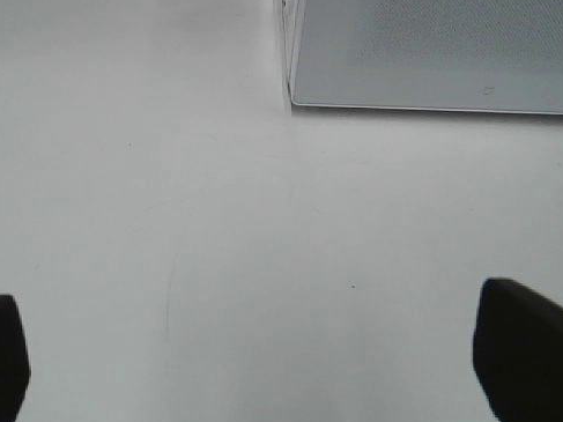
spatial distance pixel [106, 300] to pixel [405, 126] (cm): 31
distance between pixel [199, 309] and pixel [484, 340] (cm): 30
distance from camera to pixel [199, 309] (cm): 40
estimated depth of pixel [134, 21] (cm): 63
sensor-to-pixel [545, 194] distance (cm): 50
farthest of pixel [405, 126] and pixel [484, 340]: pixel [405, 126]
